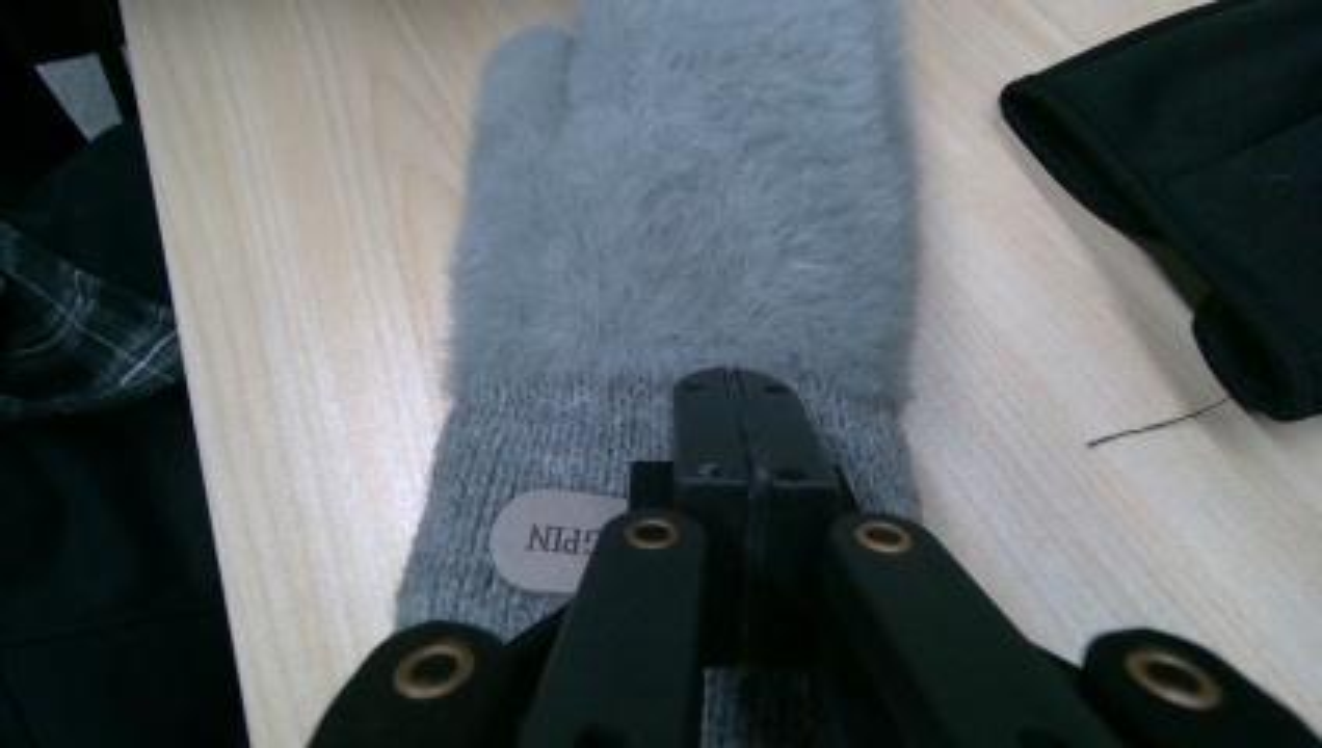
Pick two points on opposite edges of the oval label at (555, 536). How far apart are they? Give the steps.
True size ≈ 1.3 cm
Opposite edges: (549, 590), (561, 491)
Apparent size = √((561 - 549)² + (590 - 491)²) = 100 px
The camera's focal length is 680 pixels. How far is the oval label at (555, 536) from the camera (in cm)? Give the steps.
Depth = focal length · true size / apparent size = 680 · 1.3 / 100 = 8.8 cm
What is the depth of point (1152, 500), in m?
0.121
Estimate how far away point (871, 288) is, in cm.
12.1
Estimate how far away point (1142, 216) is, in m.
0.134
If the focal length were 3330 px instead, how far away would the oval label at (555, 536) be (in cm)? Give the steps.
Depth = focal length · true size / apparent size = 3330 · 1.3 / 100 = 43.3 cm
